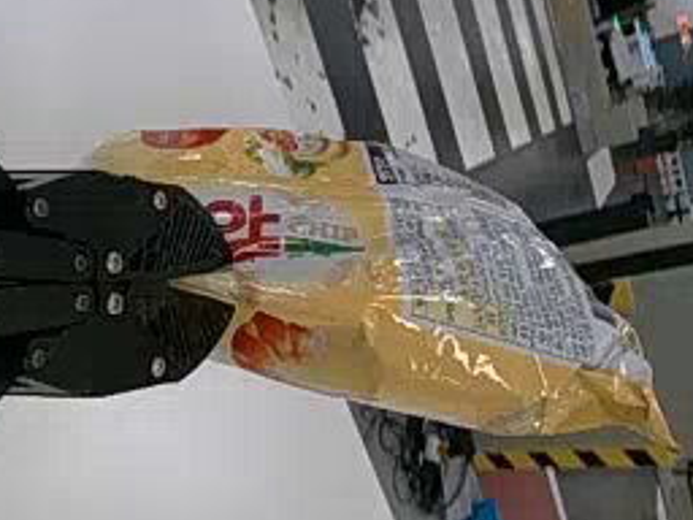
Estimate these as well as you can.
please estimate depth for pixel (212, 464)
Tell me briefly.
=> The camera is 0.46 metres from pixel (212, 464).
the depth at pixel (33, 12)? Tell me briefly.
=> 0.38 metres, roughly.
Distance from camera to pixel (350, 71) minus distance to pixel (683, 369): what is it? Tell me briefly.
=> The gap is 0.35 metres.
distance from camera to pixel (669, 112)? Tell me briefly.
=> Estimated at 12.41 metres.
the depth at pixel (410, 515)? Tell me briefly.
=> Roughly 1.97 metres.
